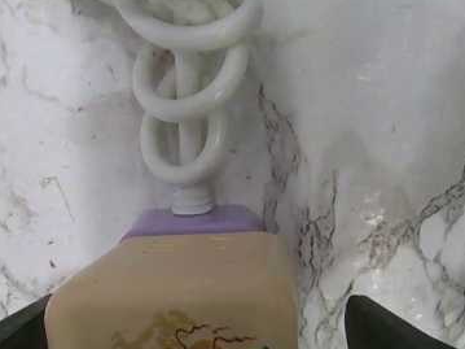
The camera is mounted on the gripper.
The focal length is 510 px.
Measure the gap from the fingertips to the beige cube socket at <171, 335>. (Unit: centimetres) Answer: About 4.2 centimetres from the beige cube socket at <171, 335>.
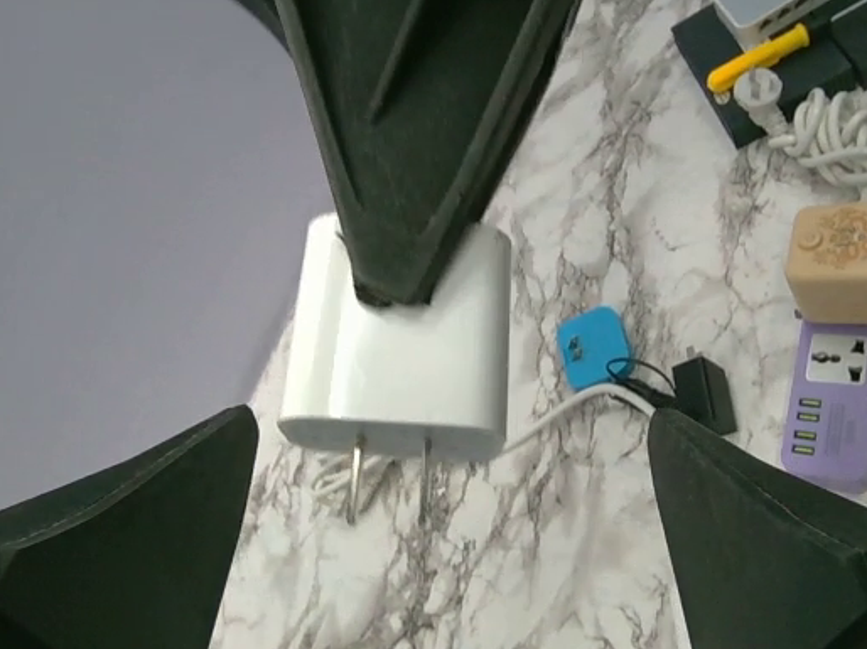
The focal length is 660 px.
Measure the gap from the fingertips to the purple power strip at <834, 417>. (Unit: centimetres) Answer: About 34.6 centimetres from the purple power strip at <834, 417>.
